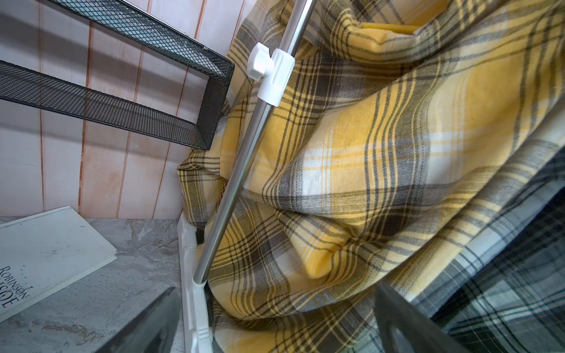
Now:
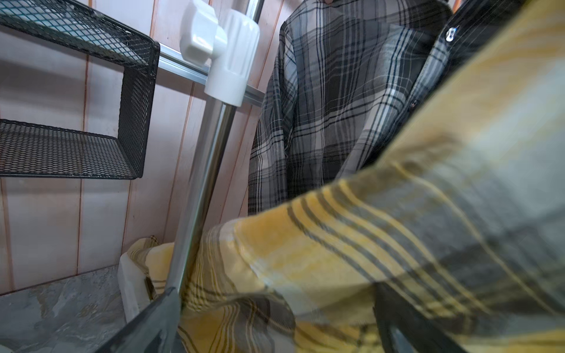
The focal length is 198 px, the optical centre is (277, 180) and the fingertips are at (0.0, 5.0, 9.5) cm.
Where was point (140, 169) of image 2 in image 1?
[209, 144]
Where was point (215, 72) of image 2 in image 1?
[263, 84]
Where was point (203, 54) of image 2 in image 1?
[259, 74]
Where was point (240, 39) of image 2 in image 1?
[281, 66]
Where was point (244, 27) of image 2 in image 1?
[284, 59]
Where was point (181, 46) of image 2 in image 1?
[248, 69]
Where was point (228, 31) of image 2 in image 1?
[275, 61]
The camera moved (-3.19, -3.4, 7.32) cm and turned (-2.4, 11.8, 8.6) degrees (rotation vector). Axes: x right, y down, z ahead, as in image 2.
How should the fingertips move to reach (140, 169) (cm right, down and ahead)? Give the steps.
Same point in image 1: (209, 144)
Lens distortion: small, but non-square pixels can throw off triangulation
Estimated depth ≈ 21.4 cm
Right of the camera = (x − centre x) × depth ÷ focal length = (140 − 277) × 21.4 ÷ 198 = -14.8 cm
Down from the camera = (y − centre y) × depth ÷ focal length = (169 − 180) × 21.4 ÷ 198 = -1.2 cm
From the fingertips = (right, down, depth) − fingertips = (-14.8, -1.2, 21.4) − (0.0, 5.0, 9.5) = (-14.8, -6.2, 11.9) cm
If I closed now, would that point be between the fingertips? no
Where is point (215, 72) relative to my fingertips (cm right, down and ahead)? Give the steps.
Same point in image 1: (263, 84)
Lens distortion: small, but non-square pixels can throw off triangulation
Estimated depth ≈ 13.1 cm
Right of the camera ≈ -4.1 cm
Down from the camera ≈ -6.7 cm
From the fingertips = (right, down, depth) − fingertips = (-4.1, -6.7, 13.1) − (0.0, 5.0, 9.5) = (-4.1, -11.7, 3.6) cm
If I closed now, would that point be between the fingertips? no
